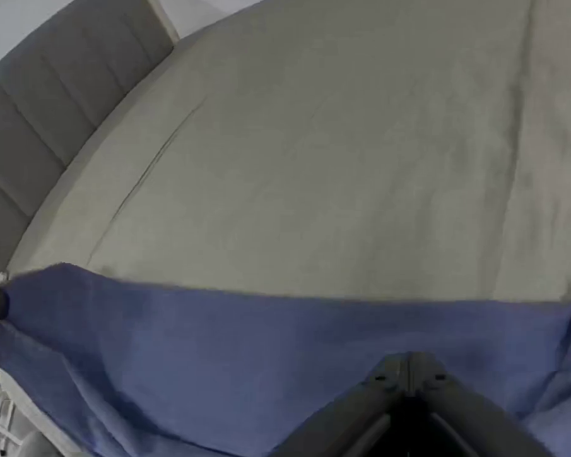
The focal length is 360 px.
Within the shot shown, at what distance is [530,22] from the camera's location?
0.312m

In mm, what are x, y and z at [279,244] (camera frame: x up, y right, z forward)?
(-13, -5, 288)

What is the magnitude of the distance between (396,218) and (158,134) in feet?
1.613

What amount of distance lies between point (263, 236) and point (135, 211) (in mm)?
245

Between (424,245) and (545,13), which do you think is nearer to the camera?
(424,245)

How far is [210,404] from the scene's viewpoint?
226 millimetres

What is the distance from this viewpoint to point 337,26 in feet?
1.768

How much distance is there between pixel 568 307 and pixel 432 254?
0.296 ft

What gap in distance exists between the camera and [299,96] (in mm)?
428

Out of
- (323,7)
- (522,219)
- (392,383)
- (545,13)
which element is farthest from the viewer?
(323,7)

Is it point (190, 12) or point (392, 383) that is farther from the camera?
point (190, 12)

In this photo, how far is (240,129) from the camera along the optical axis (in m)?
0.446

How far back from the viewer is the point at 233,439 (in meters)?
0.202

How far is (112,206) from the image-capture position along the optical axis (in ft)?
1.696

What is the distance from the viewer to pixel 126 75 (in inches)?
41.19

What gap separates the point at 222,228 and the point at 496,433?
0.992 ft

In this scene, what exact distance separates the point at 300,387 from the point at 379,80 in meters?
0.319

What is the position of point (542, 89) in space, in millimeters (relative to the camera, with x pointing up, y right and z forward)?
(126, 219, 241)

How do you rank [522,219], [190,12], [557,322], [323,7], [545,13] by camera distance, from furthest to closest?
1. [190,12]
2. [323,7]
3. [545,13]
4. [522,219]
5. [557,322]

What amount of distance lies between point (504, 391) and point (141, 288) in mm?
320

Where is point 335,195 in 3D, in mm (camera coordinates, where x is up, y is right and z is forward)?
(27, 40, 287)

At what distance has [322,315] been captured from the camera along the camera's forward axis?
0.228 m

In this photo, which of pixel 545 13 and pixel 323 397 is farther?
pixel 545 13
